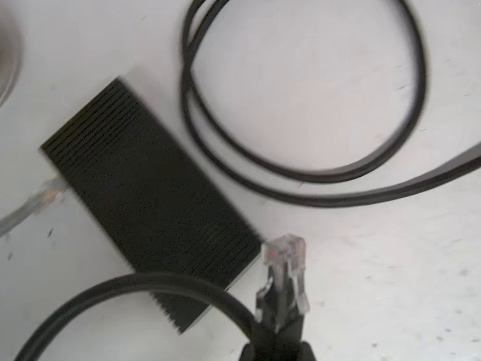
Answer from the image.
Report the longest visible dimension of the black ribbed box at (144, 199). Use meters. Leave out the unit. 0.140
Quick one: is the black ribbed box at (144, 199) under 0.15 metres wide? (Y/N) Y
